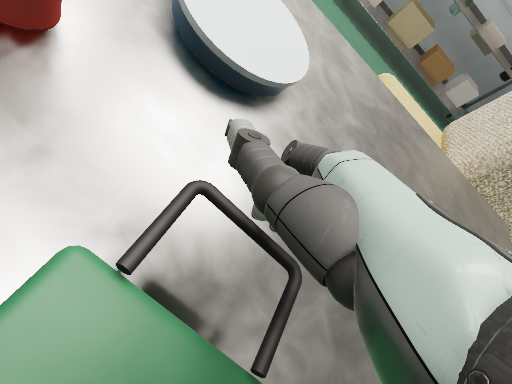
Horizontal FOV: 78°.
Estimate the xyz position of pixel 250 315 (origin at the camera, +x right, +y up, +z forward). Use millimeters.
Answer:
(-5, -104, 265)

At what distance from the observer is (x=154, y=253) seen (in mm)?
238

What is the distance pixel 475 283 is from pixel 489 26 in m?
3.87

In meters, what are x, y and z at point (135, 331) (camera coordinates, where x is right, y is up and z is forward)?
(-0.060, -0.070, 0.157)

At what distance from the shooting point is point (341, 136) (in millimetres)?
463

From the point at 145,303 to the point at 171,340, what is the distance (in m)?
0.02

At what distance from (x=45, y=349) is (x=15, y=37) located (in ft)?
0.77

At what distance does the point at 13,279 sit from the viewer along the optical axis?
0.605 feet

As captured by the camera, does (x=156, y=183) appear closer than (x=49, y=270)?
No

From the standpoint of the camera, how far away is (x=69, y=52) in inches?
10.28

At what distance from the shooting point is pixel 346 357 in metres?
0.31

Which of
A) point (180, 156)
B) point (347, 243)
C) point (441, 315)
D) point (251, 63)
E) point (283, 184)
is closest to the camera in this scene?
point (441, 315)

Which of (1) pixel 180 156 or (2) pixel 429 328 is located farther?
(1) pixel 180 156

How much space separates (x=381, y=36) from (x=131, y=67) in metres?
3.83

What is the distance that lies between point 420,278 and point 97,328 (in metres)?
0.14

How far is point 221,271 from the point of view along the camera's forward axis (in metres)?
0.27

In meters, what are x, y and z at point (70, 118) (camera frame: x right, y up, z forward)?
(-0.142, 0.056, 0.240)

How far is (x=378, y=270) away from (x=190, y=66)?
1.038ft

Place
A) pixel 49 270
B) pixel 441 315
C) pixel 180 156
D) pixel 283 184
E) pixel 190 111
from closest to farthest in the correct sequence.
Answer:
pixel 441 315 → pixel 283 184 → pixel 49 270 → pixel 180 156 → pixel 190 111

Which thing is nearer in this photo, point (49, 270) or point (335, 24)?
point (49, 270)

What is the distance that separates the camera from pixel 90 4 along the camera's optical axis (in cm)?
29.2

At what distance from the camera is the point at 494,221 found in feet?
2.32

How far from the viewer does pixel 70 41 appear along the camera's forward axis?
0.27 meters
